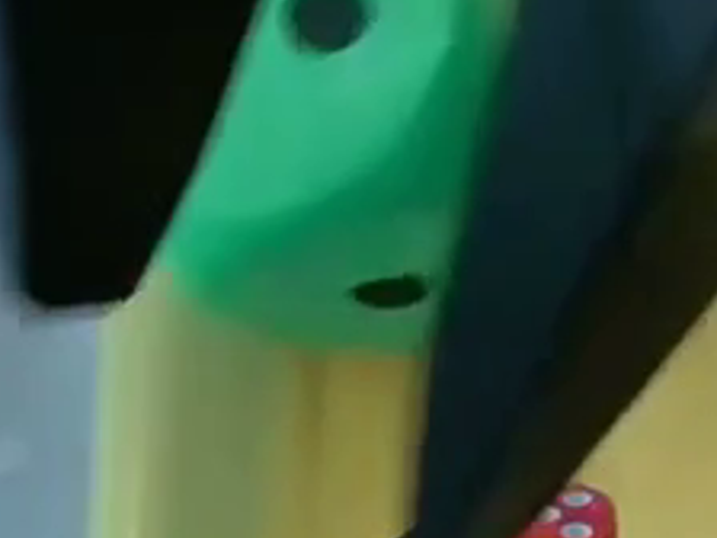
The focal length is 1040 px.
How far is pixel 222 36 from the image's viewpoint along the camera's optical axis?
103 mm

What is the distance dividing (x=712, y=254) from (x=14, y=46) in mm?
58

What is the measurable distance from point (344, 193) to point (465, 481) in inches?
4.94

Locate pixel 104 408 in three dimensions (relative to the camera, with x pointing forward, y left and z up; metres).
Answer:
(0.236, 0.052, -0.030)

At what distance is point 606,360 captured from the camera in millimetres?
64

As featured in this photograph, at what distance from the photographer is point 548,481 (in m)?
0.072

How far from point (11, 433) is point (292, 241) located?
142.7cm

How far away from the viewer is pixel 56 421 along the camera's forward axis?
1497 mm

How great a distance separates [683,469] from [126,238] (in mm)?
156

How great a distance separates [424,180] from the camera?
188mm

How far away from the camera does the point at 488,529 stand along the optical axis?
0.237ft

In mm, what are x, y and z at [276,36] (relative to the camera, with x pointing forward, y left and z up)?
(204, 14, 42)

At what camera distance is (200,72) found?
0.103 metres

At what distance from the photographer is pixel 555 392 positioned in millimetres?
63

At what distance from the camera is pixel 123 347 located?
0.241 metres

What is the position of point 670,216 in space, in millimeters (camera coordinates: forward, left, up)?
(56, -17, 3)

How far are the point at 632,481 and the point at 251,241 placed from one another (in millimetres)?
99

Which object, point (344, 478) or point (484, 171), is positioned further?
point (344, 478)
